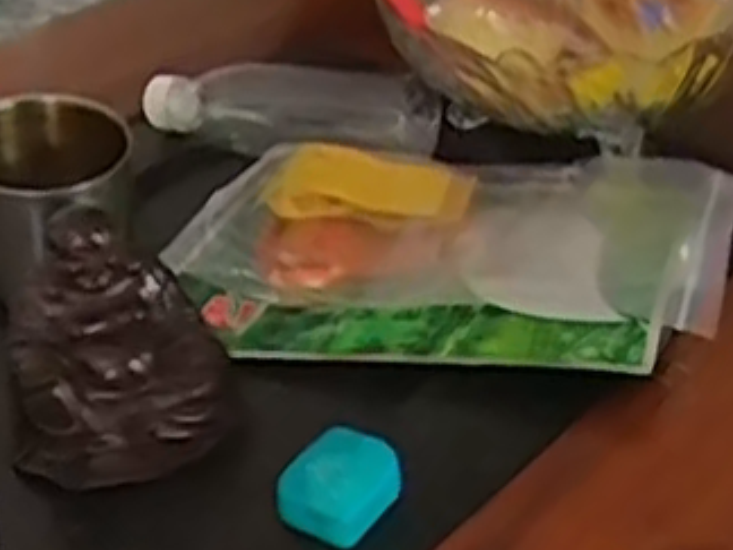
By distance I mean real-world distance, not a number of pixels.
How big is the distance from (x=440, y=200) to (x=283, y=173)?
8.7cm

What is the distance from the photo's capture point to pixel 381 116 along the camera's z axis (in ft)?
2.363

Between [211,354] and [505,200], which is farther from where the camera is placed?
[505,200]

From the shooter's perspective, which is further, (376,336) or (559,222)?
(559,222)

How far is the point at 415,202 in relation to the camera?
2.202ft

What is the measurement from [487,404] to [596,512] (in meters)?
0.081

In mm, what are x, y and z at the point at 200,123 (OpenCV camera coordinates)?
(-101, -92, 790)

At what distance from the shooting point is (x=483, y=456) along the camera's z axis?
524 millimetres

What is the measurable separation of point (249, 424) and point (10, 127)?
0.694 ft

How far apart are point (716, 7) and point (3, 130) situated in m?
0.367

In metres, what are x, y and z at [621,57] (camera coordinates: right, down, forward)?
(0.128, -0.109, 0.633)

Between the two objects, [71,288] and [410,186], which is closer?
[71,288]

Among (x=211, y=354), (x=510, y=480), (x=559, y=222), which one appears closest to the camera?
(x=510, y=480)

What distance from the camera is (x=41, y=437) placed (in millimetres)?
542

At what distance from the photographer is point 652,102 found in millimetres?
646

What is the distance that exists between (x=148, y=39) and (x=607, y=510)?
0.779 m

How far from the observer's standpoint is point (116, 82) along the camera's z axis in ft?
3.647

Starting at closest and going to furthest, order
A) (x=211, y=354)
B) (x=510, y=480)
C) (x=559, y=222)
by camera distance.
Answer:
(x=510, y=480) → (x=211, y=354) → (x=559, y=222)

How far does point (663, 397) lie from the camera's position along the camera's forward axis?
53.4 centimetres

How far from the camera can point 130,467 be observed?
54.7cm

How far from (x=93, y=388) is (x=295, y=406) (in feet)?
0.282

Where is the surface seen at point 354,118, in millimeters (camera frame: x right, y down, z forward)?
(-7, -89, 729)

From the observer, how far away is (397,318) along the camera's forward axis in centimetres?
58.8
